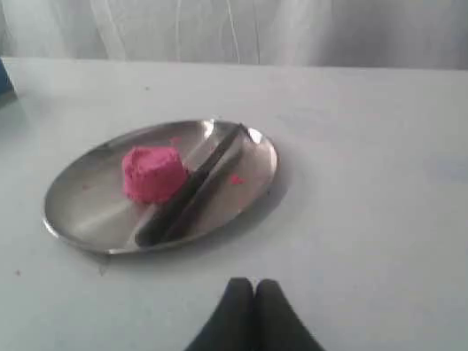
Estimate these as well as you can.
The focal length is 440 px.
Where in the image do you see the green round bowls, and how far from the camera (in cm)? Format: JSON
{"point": null, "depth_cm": null}

Should you shift left or right to be lined up with the pink dough at [153, 173]? Format: JSON
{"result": "left"}

How far forward until the jaws are level with the black knife, in cm? Round it. Format: JSON
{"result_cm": 33}

